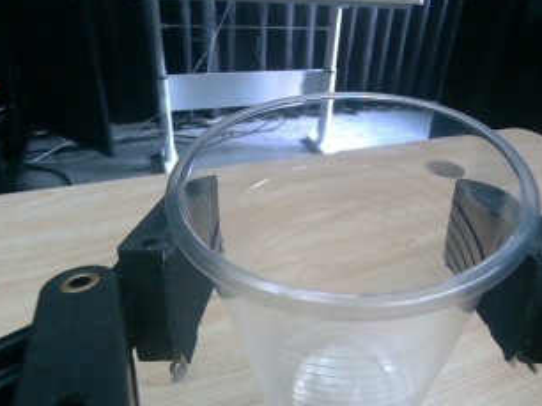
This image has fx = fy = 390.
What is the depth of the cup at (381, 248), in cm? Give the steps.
Physical size ~ 5.8 cm
Opposite edges: (181, 248), (528, 248)
Size in the image = 528 - 181 = 347 px
Depth = focal length * physical size / size in the image = 390 * 5.8 / 347 = 6.5 cm
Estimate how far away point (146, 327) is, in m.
0.076
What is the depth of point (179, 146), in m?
1.852
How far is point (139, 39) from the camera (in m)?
1.834
